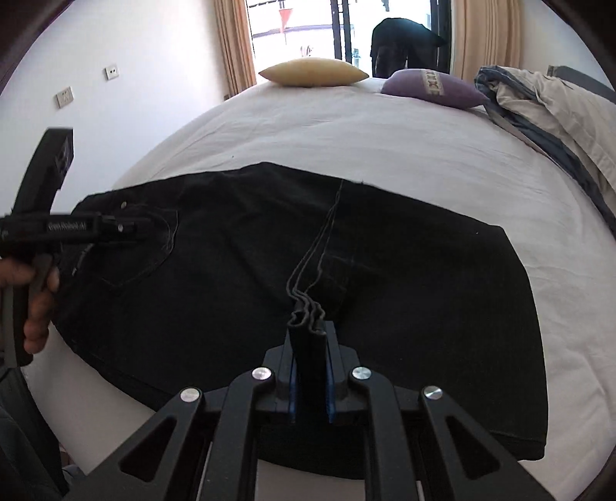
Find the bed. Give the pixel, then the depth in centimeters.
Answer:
(347, 135), 35.9 centimeters

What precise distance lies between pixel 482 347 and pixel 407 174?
0.772 feet

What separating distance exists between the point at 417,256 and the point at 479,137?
49.3cm

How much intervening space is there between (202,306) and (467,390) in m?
0.175

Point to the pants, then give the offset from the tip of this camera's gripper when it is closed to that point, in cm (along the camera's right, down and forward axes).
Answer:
(270, 278), offset (-2.5, -3.0, 2.1)

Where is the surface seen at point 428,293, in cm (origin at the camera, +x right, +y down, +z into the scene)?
(8.1, 1.8, 14.3)

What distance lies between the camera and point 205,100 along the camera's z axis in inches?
55.98

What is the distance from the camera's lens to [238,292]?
148mm

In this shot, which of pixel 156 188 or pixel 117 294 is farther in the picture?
pixel 156 188

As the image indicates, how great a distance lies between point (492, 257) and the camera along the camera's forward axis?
0.494ft

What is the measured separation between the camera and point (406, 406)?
0.062 m

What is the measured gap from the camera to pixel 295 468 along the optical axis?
0.304 ft

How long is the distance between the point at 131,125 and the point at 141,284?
4.356ft

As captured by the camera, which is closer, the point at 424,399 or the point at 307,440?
the point at 424,399

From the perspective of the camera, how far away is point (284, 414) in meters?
0.063

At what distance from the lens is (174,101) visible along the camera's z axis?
1.103 meters

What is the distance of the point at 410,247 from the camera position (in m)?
0.163

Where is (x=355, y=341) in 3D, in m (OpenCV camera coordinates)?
(0.027, 0.042, 0.129)

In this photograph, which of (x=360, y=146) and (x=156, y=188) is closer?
(x=156, y=188)
